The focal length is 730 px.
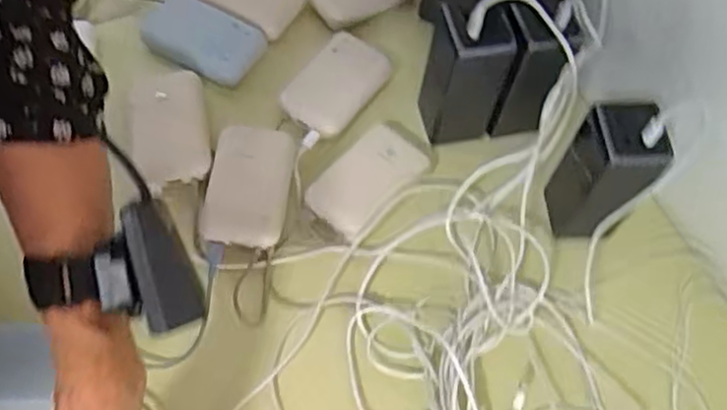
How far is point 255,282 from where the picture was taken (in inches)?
22.01

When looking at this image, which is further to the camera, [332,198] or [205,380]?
[332,198]

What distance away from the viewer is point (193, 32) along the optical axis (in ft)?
2.173

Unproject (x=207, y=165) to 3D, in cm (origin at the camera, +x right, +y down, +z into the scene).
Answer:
(-13.0, -3.3, 60.6)

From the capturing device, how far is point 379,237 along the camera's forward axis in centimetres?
58.2

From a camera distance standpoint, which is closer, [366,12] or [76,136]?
[76,136]

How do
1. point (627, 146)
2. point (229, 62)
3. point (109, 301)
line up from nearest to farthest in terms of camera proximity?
point (109, 301), point (627, 146), point (229, 62)

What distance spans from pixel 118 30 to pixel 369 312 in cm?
36.3

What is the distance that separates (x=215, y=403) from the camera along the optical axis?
0.517m

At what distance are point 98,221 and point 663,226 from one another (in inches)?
17.49

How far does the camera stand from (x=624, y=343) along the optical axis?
1.879 feet

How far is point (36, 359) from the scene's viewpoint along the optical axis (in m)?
0.503

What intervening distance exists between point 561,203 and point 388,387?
215mm

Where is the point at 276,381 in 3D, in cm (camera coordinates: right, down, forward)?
(-6.3, 12.7, 52.4)

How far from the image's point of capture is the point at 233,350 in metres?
0.533

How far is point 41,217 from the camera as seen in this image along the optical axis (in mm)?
368

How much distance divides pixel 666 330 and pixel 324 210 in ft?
0.943

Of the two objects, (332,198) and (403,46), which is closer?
(332,198)

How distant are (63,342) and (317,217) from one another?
250 millimetres

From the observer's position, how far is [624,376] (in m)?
0.562

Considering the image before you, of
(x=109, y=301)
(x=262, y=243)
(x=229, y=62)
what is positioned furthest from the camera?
(x=229, y=62)

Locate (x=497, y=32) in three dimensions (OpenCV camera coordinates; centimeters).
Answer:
(10.1, -13.0, 54.8)

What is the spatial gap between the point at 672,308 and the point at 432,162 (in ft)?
0.740
